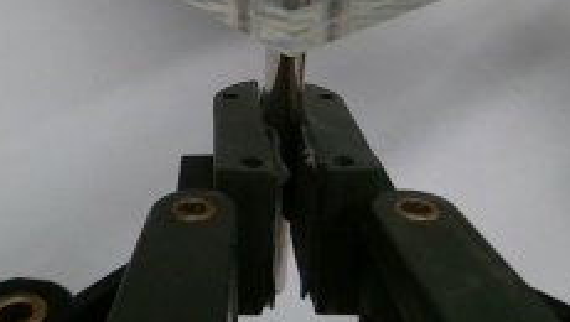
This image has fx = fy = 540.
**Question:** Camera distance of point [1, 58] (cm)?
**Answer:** 19.1

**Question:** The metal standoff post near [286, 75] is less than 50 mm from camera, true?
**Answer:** no

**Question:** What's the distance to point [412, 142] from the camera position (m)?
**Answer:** 0.239

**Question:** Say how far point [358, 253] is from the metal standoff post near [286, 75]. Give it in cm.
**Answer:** 3.4

